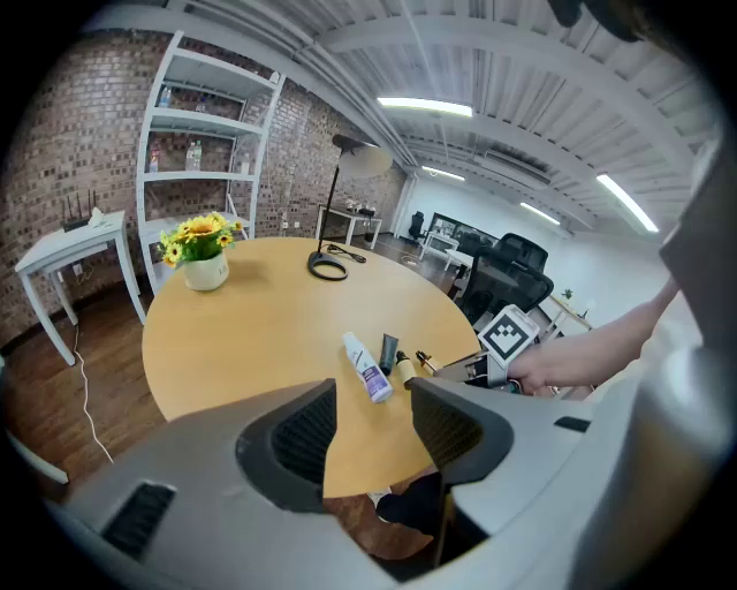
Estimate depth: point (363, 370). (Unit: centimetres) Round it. 28 centimetres.
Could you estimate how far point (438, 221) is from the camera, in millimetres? The camera is 5219 millimetres from point (438, 221).
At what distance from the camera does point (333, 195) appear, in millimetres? It's 3082 millimetres away.
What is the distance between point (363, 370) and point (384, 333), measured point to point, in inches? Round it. Close to 6 inches.
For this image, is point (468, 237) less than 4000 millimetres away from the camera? no
